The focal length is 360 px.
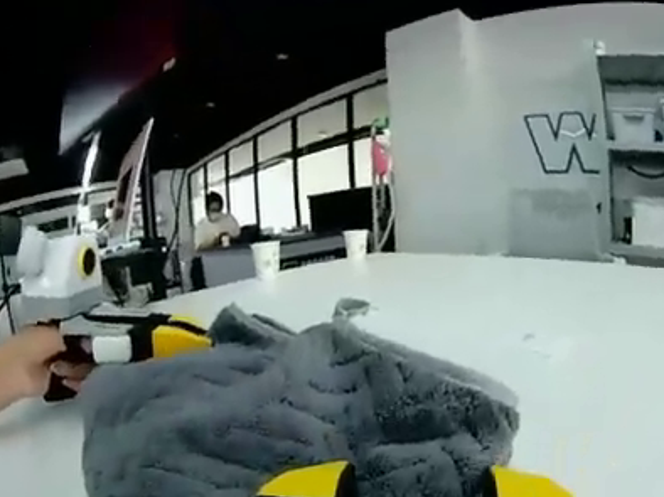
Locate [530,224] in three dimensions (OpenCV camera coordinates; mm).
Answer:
(1106, -166, 1809)

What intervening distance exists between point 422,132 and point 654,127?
5.470ft

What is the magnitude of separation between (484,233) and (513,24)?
5.734ft

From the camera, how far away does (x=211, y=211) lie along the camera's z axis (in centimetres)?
329.0

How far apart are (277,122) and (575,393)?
5.147 metres

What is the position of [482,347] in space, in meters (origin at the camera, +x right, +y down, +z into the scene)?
(0.133, 0.087, 0.287)

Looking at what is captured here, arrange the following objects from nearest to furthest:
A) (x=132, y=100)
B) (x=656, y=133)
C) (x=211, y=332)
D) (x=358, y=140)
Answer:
1. (x=211, y=332)
2. (x=132, y=100)
3. (x=656, y=133)
4. (x=358, y=140)

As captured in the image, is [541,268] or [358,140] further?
[358,140]

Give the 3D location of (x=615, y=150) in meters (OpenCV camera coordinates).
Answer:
(1.434, -0.598, 1.402)

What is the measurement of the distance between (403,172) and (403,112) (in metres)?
0.507

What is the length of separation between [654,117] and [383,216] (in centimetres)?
207.4

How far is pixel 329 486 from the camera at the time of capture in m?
0.081

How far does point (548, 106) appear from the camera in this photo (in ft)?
6.787

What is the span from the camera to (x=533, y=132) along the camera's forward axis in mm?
2173

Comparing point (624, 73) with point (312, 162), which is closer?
point (624, 73)

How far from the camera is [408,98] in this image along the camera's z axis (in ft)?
8.650

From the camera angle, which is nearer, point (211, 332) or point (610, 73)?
point (211, 332)

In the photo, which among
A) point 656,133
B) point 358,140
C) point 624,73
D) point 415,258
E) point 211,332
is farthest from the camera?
point 358,140

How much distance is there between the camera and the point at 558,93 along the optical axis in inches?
78.75

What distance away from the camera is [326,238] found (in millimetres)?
2574

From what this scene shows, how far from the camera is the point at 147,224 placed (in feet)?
2.538

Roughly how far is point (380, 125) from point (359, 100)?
51.4 centimetres

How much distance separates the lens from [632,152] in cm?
139.2
